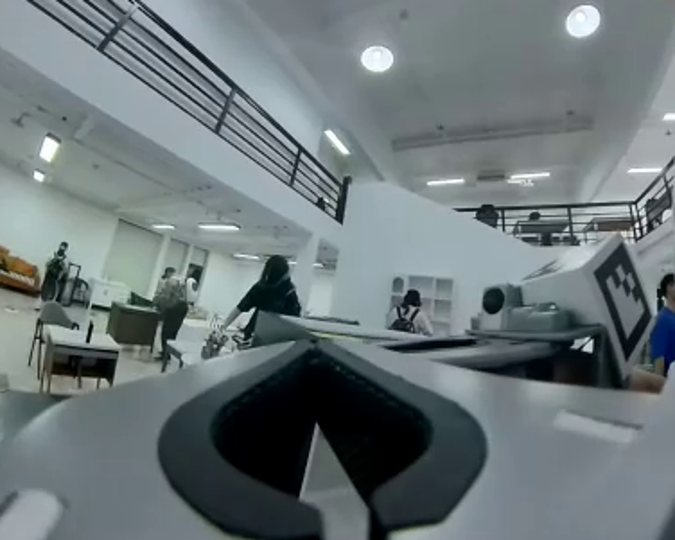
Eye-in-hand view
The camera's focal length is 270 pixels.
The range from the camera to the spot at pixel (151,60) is 1865 mm.
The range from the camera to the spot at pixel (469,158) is 6896 mm.
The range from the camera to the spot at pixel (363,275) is 4929 mm.
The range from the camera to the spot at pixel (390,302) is 4601 mm.
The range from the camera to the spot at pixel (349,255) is 5153 mm.
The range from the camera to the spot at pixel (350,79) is 4902 mm.
